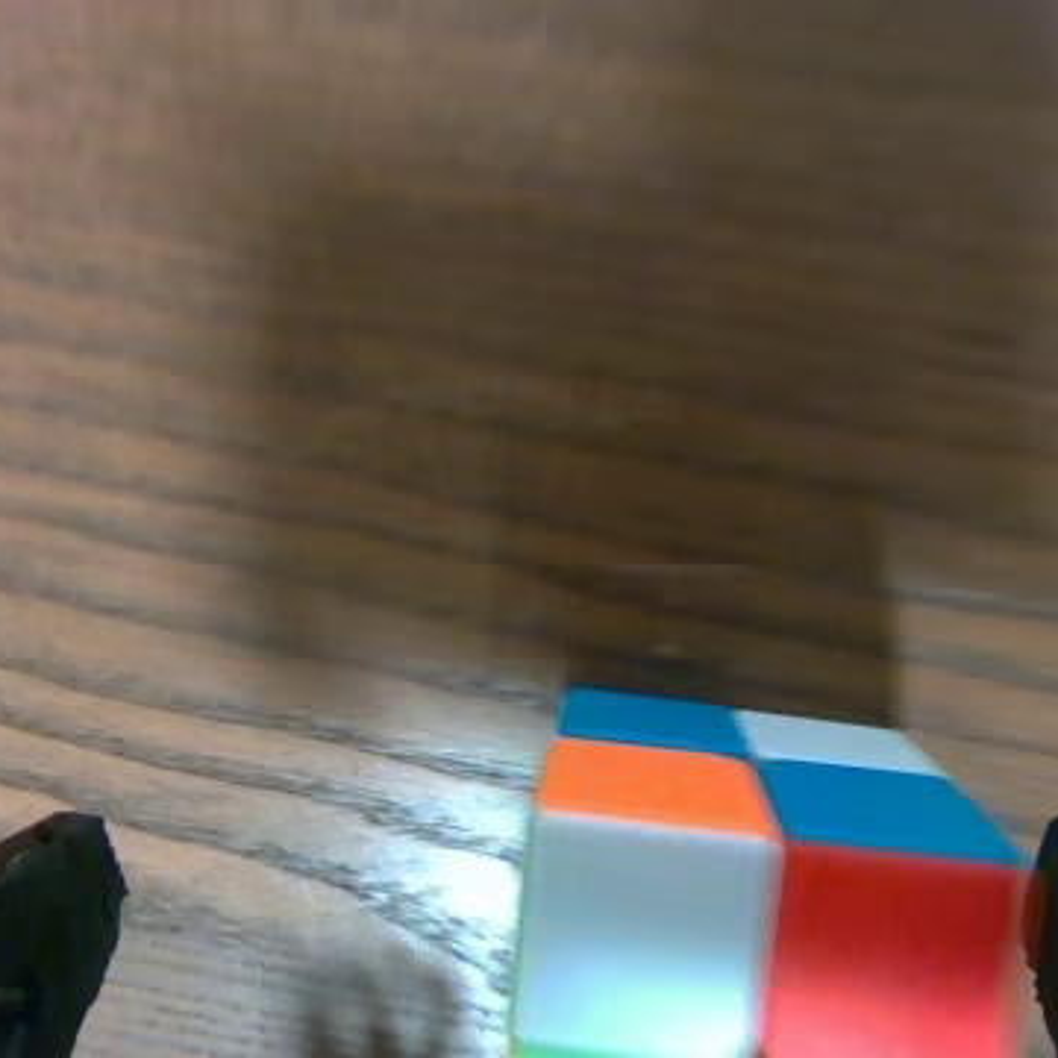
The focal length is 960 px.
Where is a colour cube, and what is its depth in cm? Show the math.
Position in the image: (771, 891)
Endpoints: (526, 871), (1017, 897)
Size in pixels = sqrt((1017 - 526)**2 + (897 - 871)**2) = 492 px
True size ~ 4.8 cm
Distance = focal length * true size / size in pixels = 960 * 4.8 / 492 = 9.4 cm
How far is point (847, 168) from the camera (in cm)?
13.9
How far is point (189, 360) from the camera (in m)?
0.147
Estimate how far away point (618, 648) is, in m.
0.145
